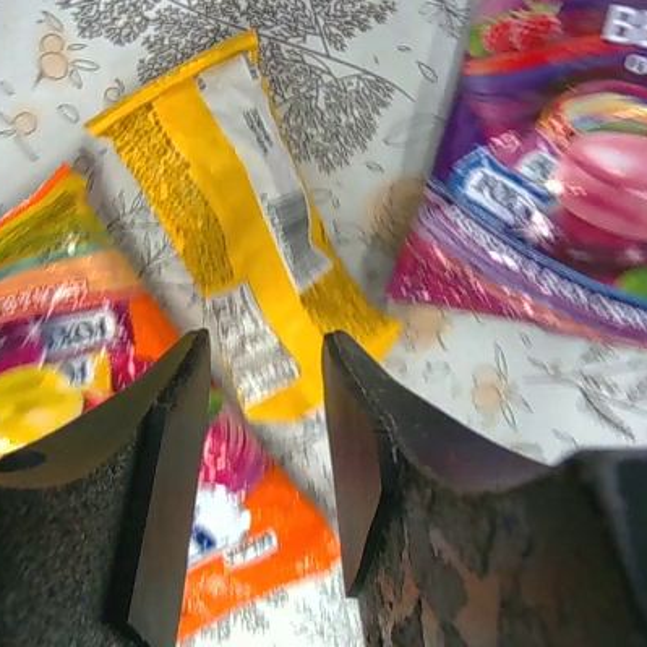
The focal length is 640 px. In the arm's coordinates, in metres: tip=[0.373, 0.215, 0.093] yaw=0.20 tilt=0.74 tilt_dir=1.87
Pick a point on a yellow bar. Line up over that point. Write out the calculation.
Yellow bar: at (231, 234)
Where the gripper would land: (285, 295)
Error right in the image ≈ -0.019 m
Error up in the image ≈ 0.020 m
Image right, in the arm's axes = (cos(yaw), sin(yaw)) = (cos(0.20), sin(0.20)) = (0.980, 0.199)
Image up, in the arm's axes = (-sin(yaw), cos(yaw)) = (-0.199, 0.980)
Move = error right * image right + error up * image up = -0.019 * (0.980, 0.199) + 0.020 * (-0.199, 0.980) = (-0.023, 0.016) m
New position = tip + move = (0.373, 0.215) + (-0.023, 0.016) = (0.350, 0.231) m
Distance to move = sqrt((-0.023)^2 + 0.016^2) = 0.028 m
Lined up to begin with (within 0.02 m)? 0.028 >= 0.02, so no
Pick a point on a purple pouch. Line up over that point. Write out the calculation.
Purple pouch: at (620, 145)
Where the gripper would land: (285, 295)
Error right in the image ≈ 0.104 m
Error up in the image ≈ 0.048 m
Image right, in the arm's axes = (cos(yaw), sin(yaw)) = (cos(0.20), sin(0.20)) = (0.980, 0.199)
Image up, in the arm's axes = (-sin(yaw), cos(yaw)) = (-0.199, 0.980)
Move = error right * image right + error up * image up = 0.104 * (0.980, 0.199) + 0.048 * (-0.199, 0.980) = (0.092, 0.068) m
New position = tip + move = (0.373, 0.215) + (0.092, 0.068) = (0.465, 0.283) m
Distance to move = sqrt(0.092^2 + 0.068^2) = 0.114 m
Lined up to begin with (within 0.02 m)? 0.114 >= 0.02, so no
